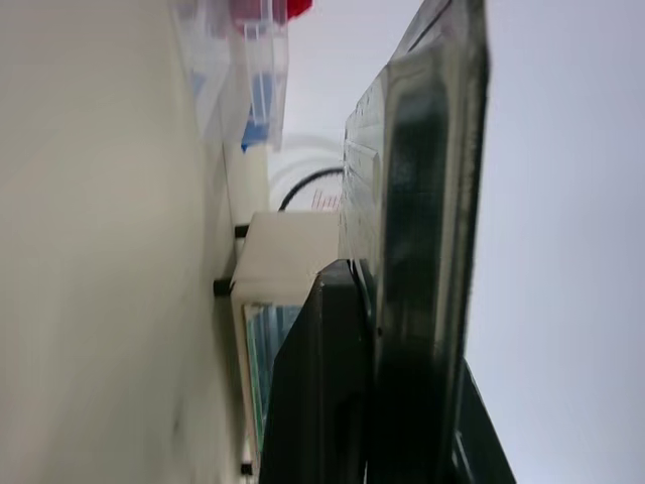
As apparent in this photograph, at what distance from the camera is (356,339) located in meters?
0.065
